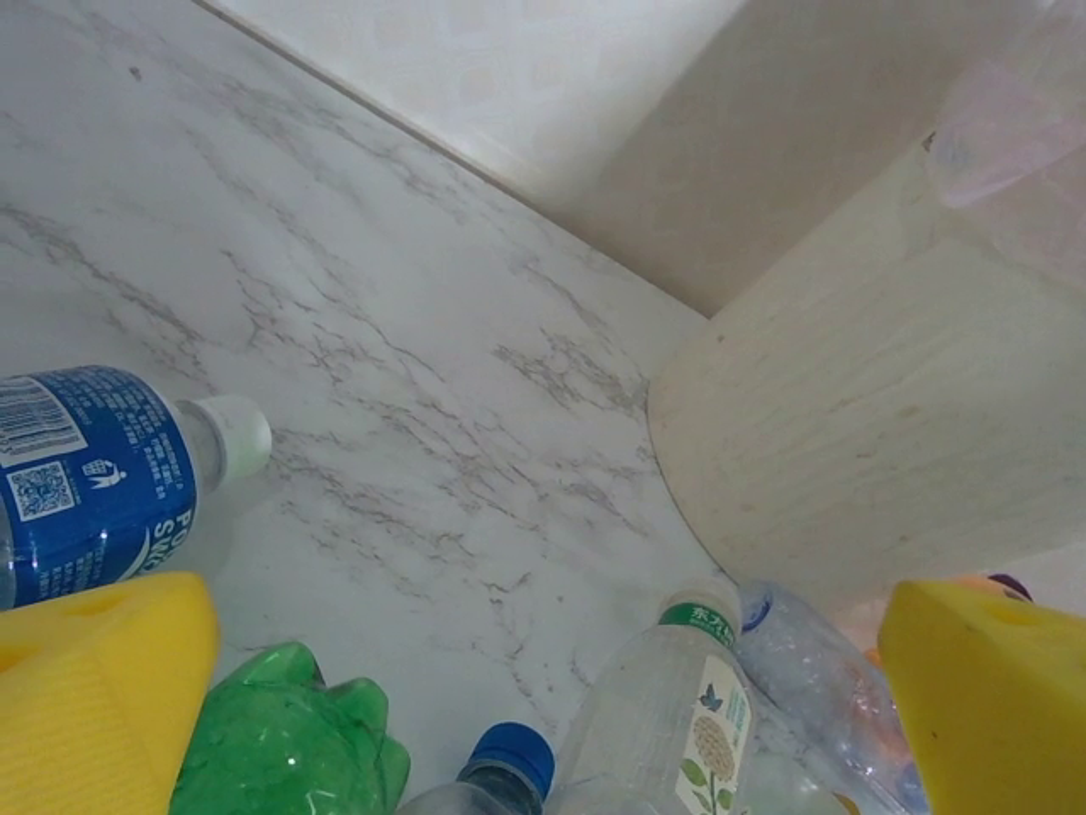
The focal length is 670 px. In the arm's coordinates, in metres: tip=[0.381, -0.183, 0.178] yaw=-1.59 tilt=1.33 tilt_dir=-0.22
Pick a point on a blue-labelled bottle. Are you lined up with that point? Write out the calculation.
Blue-labelled bottle: pixel (94, 484)
Spot straight below the gripper: (247, 772)
Error right in the image ~ -0.061 m
Error up in the image ~ 0.053 m
Image right, in the arm's axes = (cos(yaw), sin(yaw)) = (cos(-1.59), sin(-1.59)) = (-0.019, -1.000)
Image up, in the arm's axes = (-sin(yaw), cos(yaw)) = (1.000, -0.019)
Move = error right * image right + error up * image up = -0.061 * (-0.019, -1.000) + 0.053 * (1.000, -0.019) = (0.054, 0.060) m
Target = tip + move = (0.381, -0.183) + (0.054, 0.060) = (0.435, -0.123) m
Distance to move = sqrt(0.054**2 + 0.060**2) = 0.081 m
Lined up (within 0.02 m)? 0.081 >= 0.02, so no
